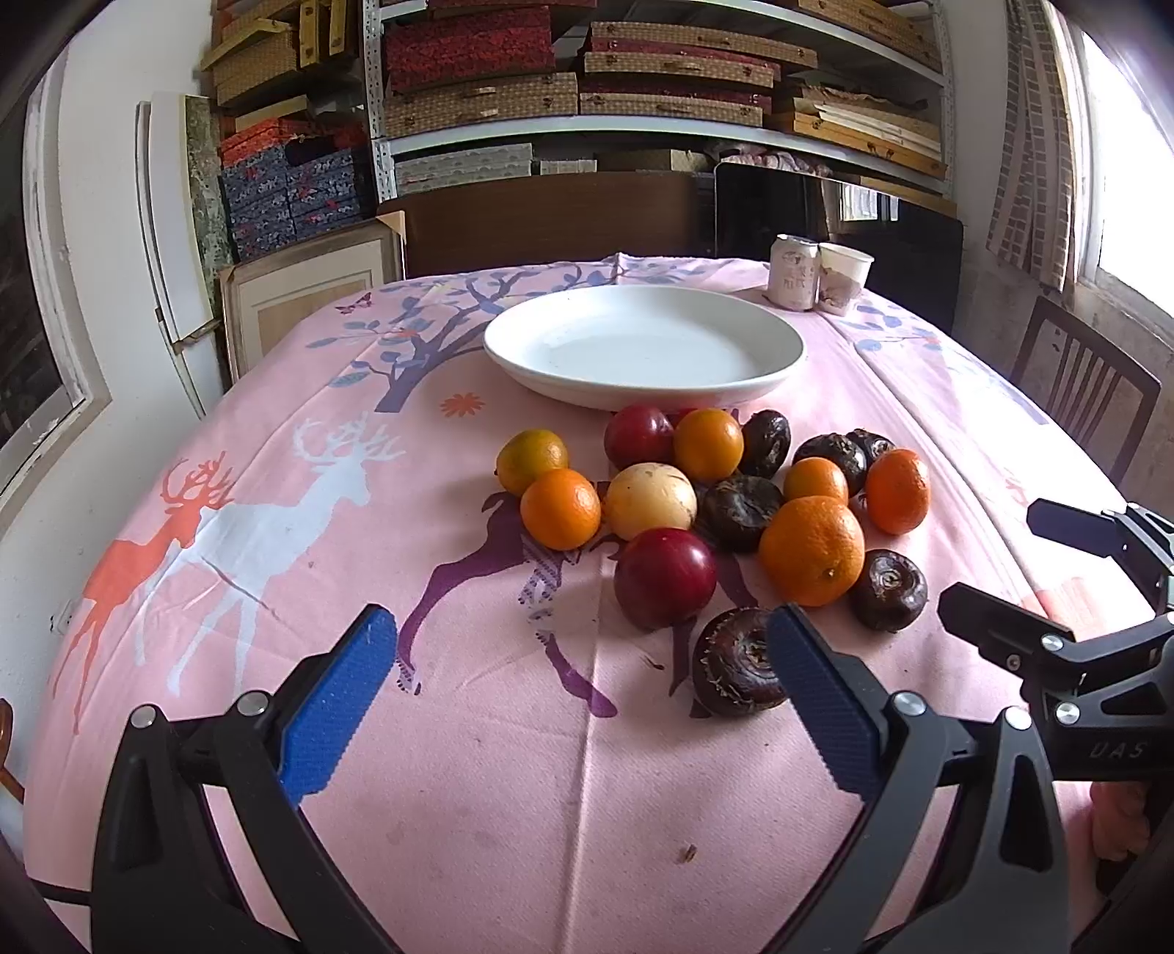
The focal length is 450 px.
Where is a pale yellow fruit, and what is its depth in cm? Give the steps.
Location: (646, 494)
Endpoints: (605, 507), (693, 491)
Size in the image = √((693 − 605)² + (507 − 491)²) = 89 px
True size ≈ 4.1 cm
Depth = focal length × true size / size in the image = 450 × 4.1 / 89 = 20.7 cm
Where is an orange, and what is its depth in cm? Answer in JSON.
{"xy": [813, 544], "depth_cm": 15.7}
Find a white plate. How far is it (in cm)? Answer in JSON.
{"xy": [609, 346], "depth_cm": 37.7}
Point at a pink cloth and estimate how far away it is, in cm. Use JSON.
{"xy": [523, 793], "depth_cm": 12.5}
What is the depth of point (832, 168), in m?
1.060
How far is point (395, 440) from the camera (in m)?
0.287
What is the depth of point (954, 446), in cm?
25.9
